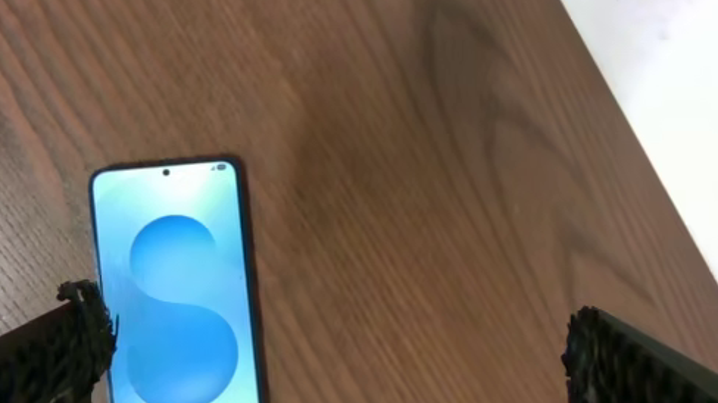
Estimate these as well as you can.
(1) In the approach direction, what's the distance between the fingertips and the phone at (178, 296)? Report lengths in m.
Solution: 0.121m.
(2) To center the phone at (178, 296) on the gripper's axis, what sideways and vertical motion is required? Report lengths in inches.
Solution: 3.3in to the left, 3.9in down.
